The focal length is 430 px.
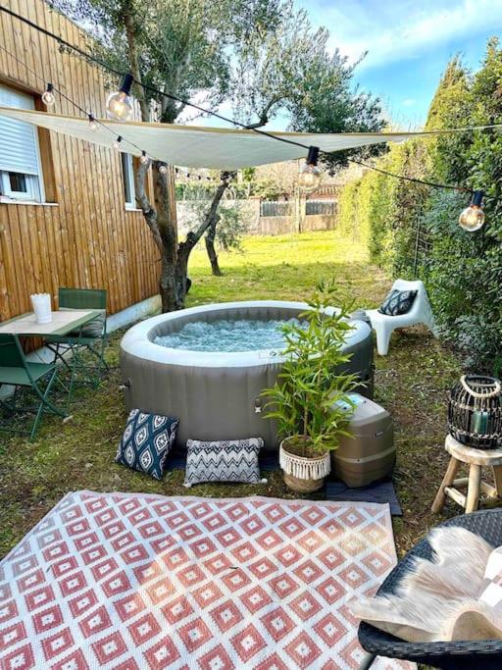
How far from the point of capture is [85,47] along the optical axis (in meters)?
5.13

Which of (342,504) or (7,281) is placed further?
(7,281)

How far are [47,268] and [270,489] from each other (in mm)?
3488

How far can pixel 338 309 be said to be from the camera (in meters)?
4.34

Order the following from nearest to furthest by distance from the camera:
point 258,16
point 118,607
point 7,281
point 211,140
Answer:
point 118,607 → point 211,140 → point 7,281 → point 258,16

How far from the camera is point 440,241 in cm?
477

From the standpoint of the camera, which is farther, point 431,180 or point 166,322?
point 431,180

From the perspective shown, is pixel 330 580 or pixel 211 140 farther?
pixel 211 140

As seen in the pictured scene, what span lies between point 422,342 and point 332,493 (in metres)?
3.19

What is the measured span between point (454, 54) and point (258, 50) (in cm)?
274

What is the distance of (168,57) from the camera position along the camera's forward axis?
4652mm

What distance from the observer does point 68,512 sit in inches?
94.3

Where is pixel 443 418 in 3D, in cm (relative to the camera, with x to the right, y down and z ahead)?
(155, 67, 345)

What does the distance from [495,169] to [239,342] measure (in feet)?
8.52

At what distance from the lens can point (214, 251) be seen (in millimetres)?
10141

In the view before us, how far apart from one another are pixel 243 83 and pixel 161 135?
339 cm

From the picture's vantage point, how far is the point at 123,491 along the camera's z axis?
260cm

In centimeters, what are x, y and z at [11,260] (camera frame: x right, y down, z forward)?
(-226, -70, 404)

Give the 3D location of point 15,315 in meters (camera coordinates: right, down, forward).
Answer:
(-2.24, -0.19, 4.08)

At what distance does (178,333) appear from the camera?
177 inches

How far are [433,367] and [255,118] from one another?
4.19 m

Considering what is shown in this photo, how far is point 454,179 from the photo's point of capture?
174 inches

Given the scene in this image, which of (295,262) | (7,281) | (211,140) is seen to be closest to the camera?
(211,140)
